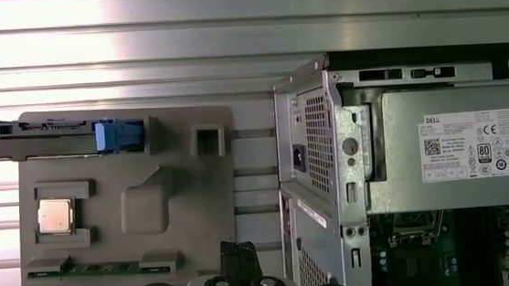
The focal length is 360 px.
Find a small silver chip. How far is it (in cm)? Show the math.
Position in the image: (55, 212)
Opposite edges: (37, 216), (73, 216)
Apparent size = 73 - 37 = 36 px
Actual size ≈ 3.4 cm
Distance = focal length × actual size / apparent size = 360 × 3.4 / 36 = 34.0 cm
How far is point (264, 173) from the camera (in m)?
0.379
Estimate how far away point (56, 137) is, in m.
0.221
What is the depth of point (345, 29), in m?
0.388
